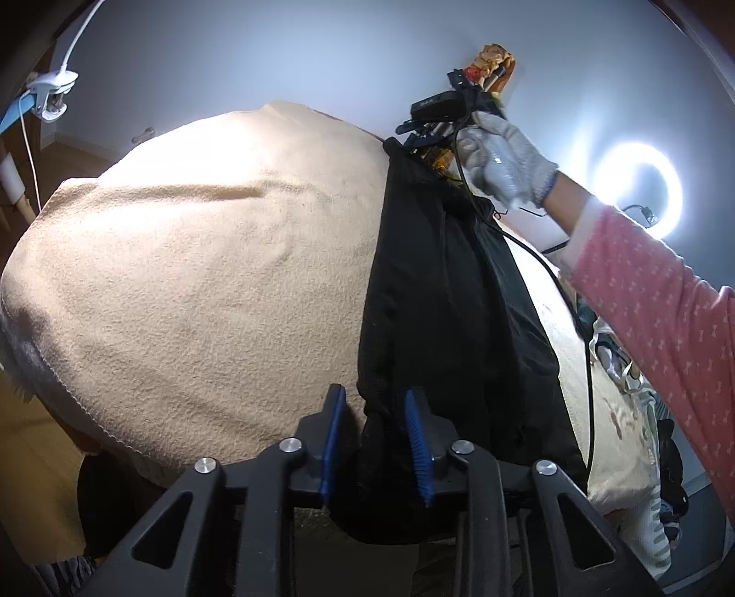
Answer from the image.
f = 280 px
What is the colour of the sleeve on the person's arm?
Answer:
The sleeve is pink with small white markings.
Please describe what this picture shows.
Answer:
A gripper with two jaws is positioned over a cloth-covered surface on which a black garment is laid, while a gloved hand holds an object with a black cord near the far end.
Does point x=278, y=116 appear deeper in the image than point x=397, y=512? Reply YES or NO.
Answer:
YES
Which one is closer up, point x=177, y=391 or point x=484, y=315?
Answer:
point x=177, y=391
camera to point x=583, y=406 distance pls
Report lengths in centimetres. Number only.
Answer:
24.7
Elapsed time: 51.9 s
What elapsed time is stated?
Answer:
51.9 s
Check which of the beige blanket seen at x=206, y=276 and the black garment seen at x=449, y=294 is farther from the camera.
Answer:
black garment
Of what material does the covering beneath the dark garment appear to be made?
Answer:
Soft, fuzzy fabric
